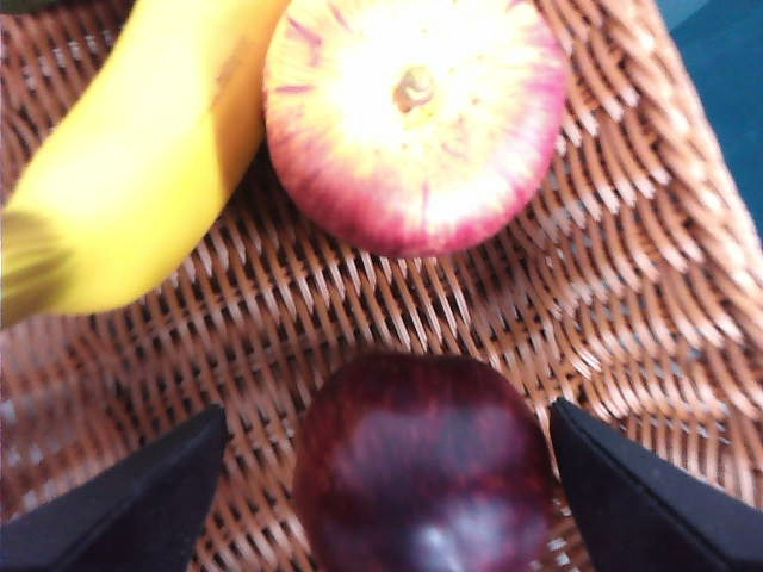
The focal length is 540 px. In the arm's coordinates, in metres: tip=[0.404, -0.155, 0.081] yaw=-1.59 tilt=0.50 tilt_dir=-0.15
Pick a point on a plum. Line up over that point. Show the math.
Plum: at (419, 464)
Going straight down, the gripper lands at: (394, 416)
Offset right in the image: about 0.003 m
Offset up in the image: about -0.008 m
Image right, in the arm's axes = (cos(yaw), sin(yaw)) = (cos(-1.59), sin(-1.59)) = (-0.019, -1.000)
Image up, in the arm's axes = (-sin(yaw), cos(yaw)) = (1.000, -0.019)
Move = offset right * image right + offset up * image up = 0.003 * (-0.019, -1.000) + (-0.008) * (1.000, -0.019) = (-0.008, -0.003) m
Target = tip + move = (0.404, -0.155) + (-0.008, -0.003) = (0.396, -0.158) m
Distance to move = sqrt((-0.008)^2 + (-0.003)^2) = 0.009 m
Lined up before moving (within 0.02 m)? 0.009 < 0.02, so yes
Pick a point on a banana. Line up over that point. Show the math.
Banana: at (130, 168)
Going straight down, the gripper lands at: (394, 416)
Offset right in the image: about -0.054 m
Offset up in the image: about 0.051 m
Image right, in the arm's axes = (cos(yaw), sin(yaw)) = (cos(-1.59), sin(-1.59)) = (-0.019, -1.000)
Image up, in the arm's axes = (-sin(yaw), cos(yaw)) = (1.000, -0.019)
Move = offset right * image right + offset up * image up = -0.054 * (-0.019, -1.000) + 0.051 * (1.000, -0.019) = (0.052, 0.053) m
Target = tip + move = (0.404, -0.155) + (0.052, 0.053) = (0.456, -0.102) m
Distance to move = sqrt(0.052^2 + 0.053^2) = 0.074 m
Lined up before moving (within 0.02 m)? 0.074 >= 0.02, so no
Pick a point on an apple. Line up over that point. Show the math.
Apple: at (411, 119)
Going straight down, the gripper lands at: (394, 416)
Offset right in the image: about 0.002 m
Offset up in the image: about 0.062 m
Image right, in the arm's axes = (cos(yaw), sin(yaw)) = (cos(-1.59), sin(-1.59)) = (-0.019, -1.000)
Image up, in the arm's axes = (-sin(yaw), cos(yaw)) = (1.000, -0.019)
Move = offset right * image right + offset up * image up = 0.002 * (-0.019, -1.000) + 0.062 * (1.000, -0.019) = (0.062, -0.003) m
Target = tip + move = (0.404, -0.155) + (0.062, -0.003) = (0.466, -0.158) m
Distance to move = sqrt(0.062^2 + (-0.003)^2) = 0.062 m
Lined up before moving (within 0.02 m)? 0.062 >= 0.02, so no
